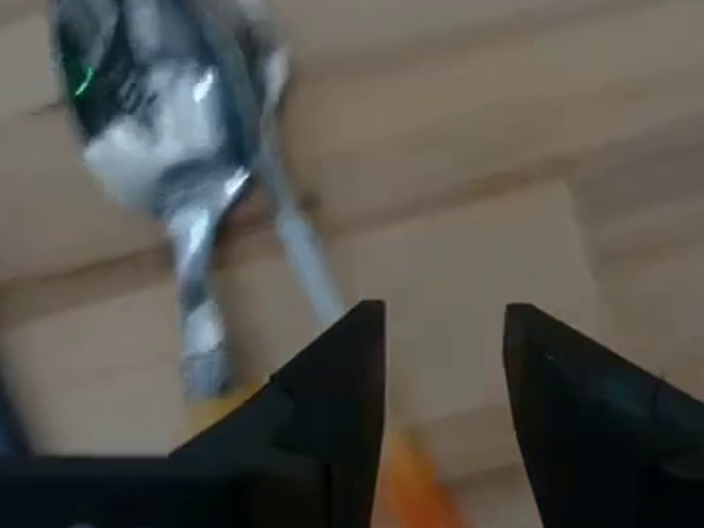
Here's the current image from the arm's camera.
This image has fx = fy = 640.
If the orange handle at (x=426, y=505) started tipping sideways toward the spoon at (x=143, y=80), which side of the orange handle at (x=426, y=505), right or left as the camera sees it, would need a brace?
Left.
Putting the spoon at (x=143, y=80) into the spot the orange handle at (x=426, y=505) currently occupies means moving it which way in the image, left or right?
Right.
